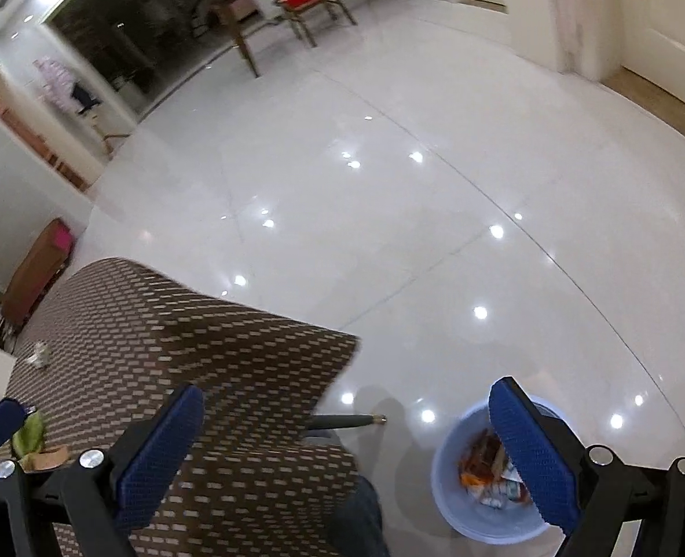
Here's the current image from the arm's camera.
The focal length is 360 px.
<question>whether the surface at (192, 210) is farther from the viewer than the surface at (90, 74)
Answer yes or no.</question>
<answer>no</answer>
<question>Estimate the camera's range to the table leg at (345, 421). (in inches)</question>
<answer>30.5 inches</answer>
<question>Estimate depth: the surface at (589, 308). (in inches)</question>
<answer>29.5 inches</answer>
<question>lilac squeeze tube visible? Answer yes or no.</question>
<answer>no</answer>
<question>How far is the bin from me, looking through this camera (inches)?</question>
<answer>20.1 inches</answer>
